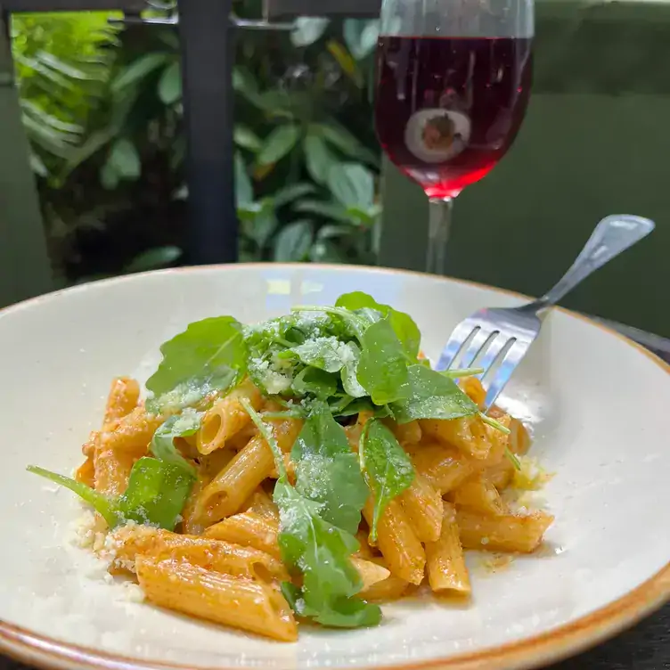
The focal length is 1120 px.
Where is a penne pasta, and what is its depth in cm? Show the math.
Position in the image: (194, 552)
Edges: (114, 540), (285, 568)
Size in the image = sqrt((285 - 114)**2 + (568 - 540)**2) = 173 px
True size ~ 5.7 cm
Depth = focal length * true size / size in the image = 1120 * 5.7 / 173 = 36.9 cm
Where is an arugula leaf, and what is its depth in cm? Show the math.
Position in the image: (315, 553)
Edges: (244, 400), (349, 626)
Size in the image = sqrt((349 - 244)**2 + (626 - 400)**2) = 249 px
True size ~ 7.8 cm
Depth = focal length * true size / size in the image = 1120 * 7.8 / 249 = 35.1 cm
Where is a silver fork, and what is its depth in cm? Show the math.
Position in the image: (525, 322)
Edges: (436, 369), (641, 217)
Size in the image = sqrt((641 - 436)**2 + (369 - 217)**2) = 255 px
True size ~ 10.7 cm
Depth = focal length * true size / size in the image = 1120 * 10.7 / 255 = 47.0 cm
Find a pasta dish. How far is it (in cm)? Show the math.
Position in the image: (303, 470)
Edges: (32, 470), (520, 460)
Size in the image = sqrt((520 - 32)**2 + (470 - 460)**2) = 488 px
True size ~ 17.1 cm
Depth = focal length * true size / size in the image = 1120 * 17.1 / 488 = 39.2 cm
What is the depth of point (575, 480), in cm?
41.0
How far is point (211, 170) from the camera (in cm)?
68.4
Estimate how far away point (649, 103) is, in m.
0.693
